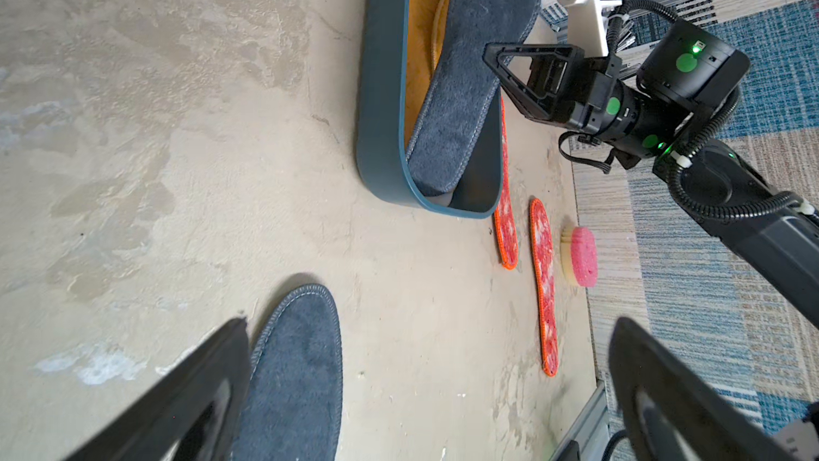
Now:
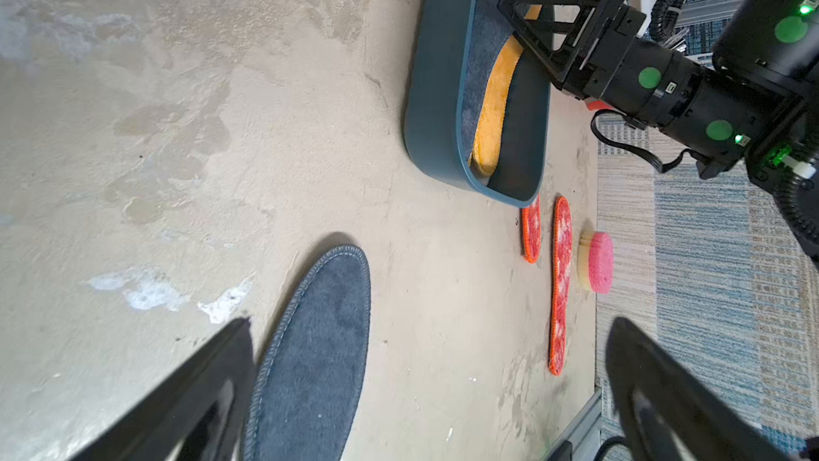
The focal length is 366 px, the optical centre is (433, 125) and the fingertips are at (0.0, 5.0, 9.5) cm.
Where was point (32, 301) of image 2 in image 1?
out of view
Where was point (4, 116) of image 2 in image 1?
out of view
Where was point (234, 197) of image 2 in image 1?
[185, 257]
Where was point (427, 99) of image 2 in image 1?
[375, 130]
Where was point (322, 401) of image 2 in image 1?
[298, 444]
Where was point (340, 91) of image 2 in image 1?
[286, 136]
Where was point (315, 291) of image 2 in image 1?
[280, 336]
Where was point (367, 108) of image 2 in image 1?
[317, 148]
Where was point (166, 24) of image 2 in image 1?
[97, 103]
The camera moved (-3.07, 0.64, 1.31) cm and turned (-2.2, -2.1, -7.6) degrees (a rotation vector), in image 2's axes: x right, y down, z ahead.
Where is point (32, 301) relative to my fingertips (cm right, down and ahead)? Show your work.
Match in image 1: out of view, so can't triangulate
Estimated depth ≈ 13.9 cm
Right of the camera ≈ -15.3 cm
Down from the camera ≈ 6.3 cm
Offset = (right, down, depth) - fingertips = (-15.3, 6.3, 13.9) - (0.0, 5.0, 9.5) = (-15.3, 1.3, 4.4) cm
Between the fingers? no
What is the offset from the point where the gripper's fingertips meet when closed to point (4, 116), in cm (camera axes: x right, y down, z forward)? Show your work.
Match in image 1: out of view, so can't triangulate
Estimated depth ≈ 13.5 cm
Right of the camera = (x - centre x) * depth / focal length = (4 - 433) * 13.5 / 366 = -15.8 cm
Down from the camera = (y - centre y) * depth / focal length = (116 - 125) * 13.5 / 366 = -0.3 cm
Offset = (right, down, depth) - fingertips = (-15.8, -0.3, 13.5) - (0.0, 5.0, 9.5) = (-15.8, -5.3, 4.0) cm
Between the fingers? no
